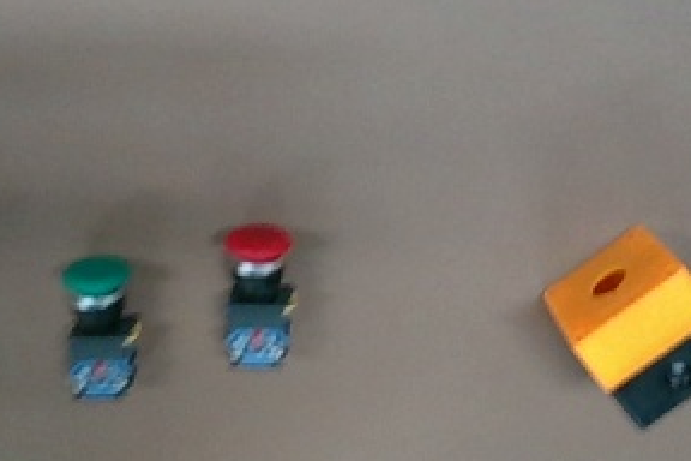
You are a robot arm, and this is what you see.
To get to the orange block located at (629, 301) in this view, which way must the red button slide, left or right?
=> right
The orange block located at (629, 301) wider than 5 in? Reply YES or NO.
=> NO
